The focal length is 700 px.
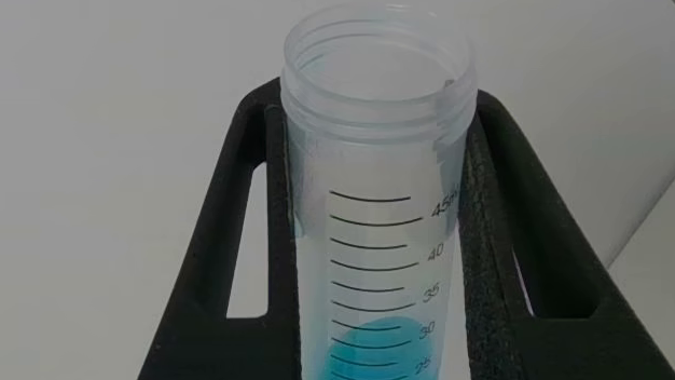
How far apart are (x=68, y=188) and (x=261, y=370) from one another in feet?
0.883

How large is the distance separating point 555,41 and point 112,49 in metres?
0.243

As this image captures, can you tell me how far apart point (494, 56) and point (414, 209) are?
0.284m

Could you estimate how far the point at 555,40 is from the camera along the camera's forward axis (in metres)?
0.393

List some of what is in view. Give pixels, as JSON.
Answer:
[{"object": "clear graduated test tube", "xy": [374, 217]}]

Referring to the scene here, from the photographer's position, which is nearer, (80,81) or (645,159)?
(80,81)

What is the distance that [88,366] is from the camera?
33.8cm

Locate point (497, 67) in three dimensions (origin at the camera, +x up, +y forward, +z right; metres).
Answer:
(0.068, 0.383, 0.088)

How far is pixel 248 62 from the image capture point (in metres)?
0.333

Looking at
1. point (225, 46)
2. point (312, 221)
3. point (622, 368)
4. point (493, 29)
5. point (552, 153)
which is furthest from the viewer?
point (552, 153)

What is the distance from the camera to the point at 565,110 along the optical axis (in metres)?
0.406

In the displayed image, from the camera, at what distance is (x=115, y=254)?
33.1 centimetres

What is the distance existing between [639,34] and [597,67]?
35 millimetres

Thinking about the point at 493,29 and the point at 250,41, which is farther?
the point at 493,29

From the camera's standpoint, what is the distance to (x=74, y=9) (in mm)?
299

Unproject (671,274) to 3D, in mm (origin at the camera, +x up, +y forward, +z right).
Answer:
(-47, 409, 190)

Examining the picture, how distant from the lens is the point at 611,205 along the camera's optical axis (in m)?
0.433

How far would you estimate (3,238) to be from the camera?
1.018 ft
